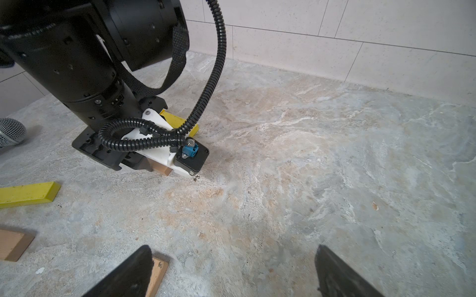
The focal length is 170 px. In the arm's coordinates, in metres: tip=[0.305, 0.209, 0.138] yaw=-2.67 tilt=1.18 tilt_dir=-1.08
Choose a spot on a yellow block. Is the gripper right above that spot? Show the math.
Yellow block: pixel (37, 193)
Where the gripper would land: (238, 282)
Error right in the image ≈ -0.309 m
Error up in the image ≈ 0.105 m
Image right, in the arm's axes = (cos(yaw), sin(yaw)) = (cos(-2.67), sin(-2.67)) = (-0.891, -0.454)
Image up, in the arm's axes = (-sin(yaw), cos(yaw)) = (0.454, -0.891)
Move = error right × image right + error up × image up = -0.309 × (-0.891, -0.454) + 0.105 × (0.454, -0.891) = (0.323, 0.047) m
New position = tip + move = (0.305, 0.209) + (0.323, 0.047) = (0.628, 0.256) m
Distance to move = √(0.323² + 0.047²) = 0.326 m
Lined up (within 0.02 m)? 0.326 ≥ 0.02, so no
